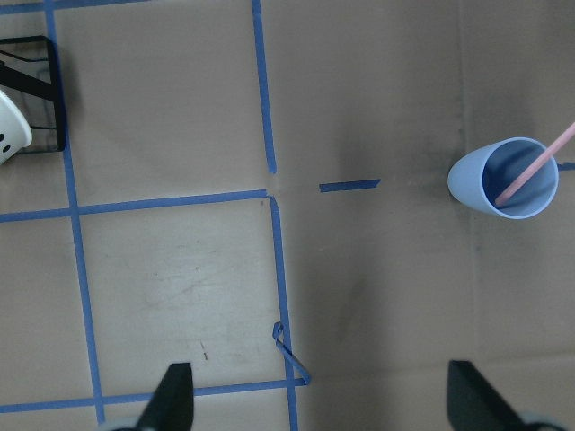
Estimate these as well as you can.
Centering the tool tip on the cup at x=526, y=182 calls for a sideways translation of 23.6 cm to the right.
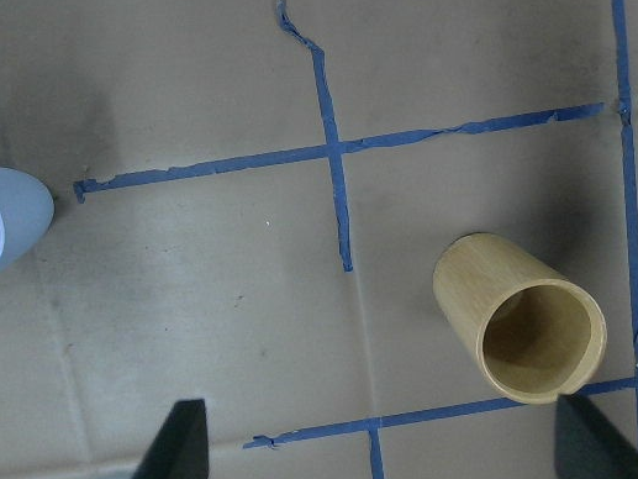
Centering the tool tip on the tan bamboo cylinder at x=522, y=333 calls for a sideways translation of 13.0 cm to the right.
